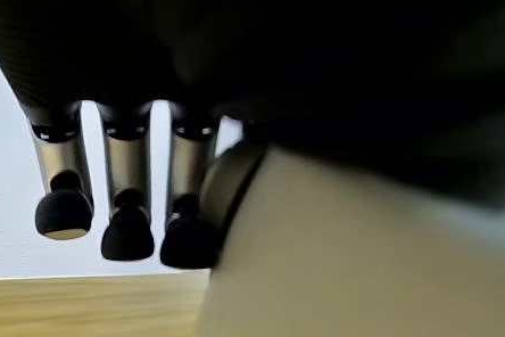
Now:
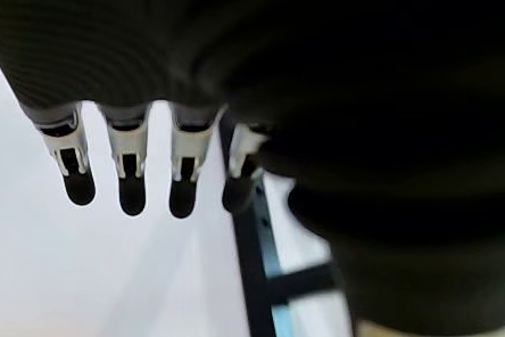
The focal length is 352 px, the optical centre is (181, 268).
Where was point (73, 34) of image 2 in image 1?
on the gripper
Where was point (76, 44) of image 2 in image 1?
on the gripper
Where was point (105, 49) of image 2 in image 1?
on the gripper
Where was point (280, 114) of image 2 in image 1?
on the gripper
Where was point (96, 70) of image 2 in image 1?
on the gripper
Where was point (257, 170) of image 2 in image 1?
on the gripper
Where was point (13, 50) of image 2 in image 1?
on the gripper
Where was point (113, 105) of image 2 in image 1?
on the gripper
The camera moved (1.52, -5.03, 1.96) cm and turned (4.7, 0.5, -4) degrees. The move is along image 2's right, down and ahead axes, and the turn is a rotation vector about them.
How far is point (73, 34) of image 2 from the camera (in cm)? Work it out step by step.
In image 1: it moves with the camera, so can't triangulate
Estimated depth ≈ 5.8 cm
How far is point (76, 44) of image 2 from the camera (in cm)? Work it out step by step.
In image 1: it moves with the camera, so can't triangulate
Estimated depth ≈ 6.1 cm
